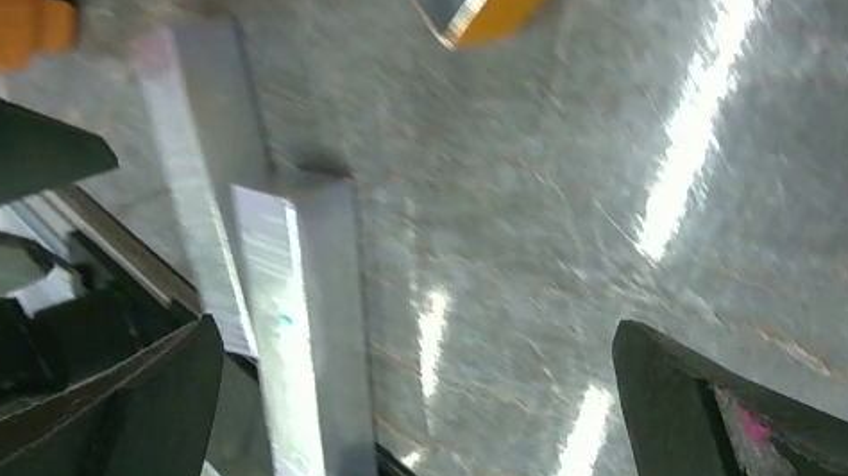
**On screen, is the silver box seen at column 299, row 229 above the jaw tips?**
yes

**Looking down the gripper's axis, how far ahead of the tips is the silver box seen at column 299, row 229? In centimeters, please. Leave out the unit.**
12.0

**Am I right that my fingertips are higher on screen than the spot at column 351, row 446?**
yes

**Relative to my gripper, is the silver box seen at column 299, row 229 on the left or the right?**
left

